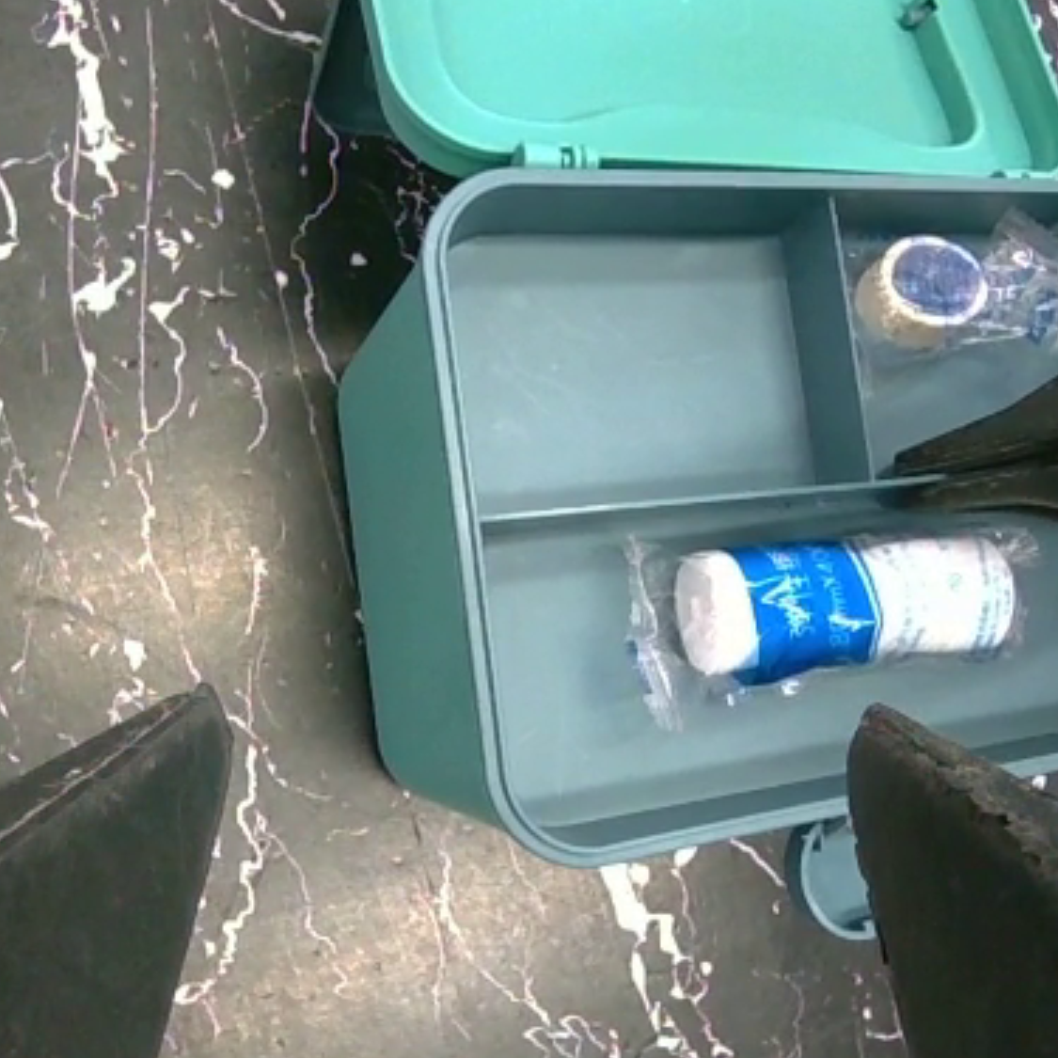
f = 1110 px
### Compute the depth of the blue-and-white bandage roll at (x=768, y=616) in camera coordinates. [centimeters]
25.6 cm.

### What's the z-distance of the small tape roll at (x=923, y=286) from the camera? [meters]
0.290 m.

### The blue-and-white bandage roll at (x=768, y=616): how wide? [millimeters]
29 mm.

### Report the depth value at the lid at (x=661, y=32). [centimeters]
32.0 cm.

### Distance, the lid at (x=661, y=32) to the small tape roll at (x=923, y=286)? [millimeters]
109 mm.

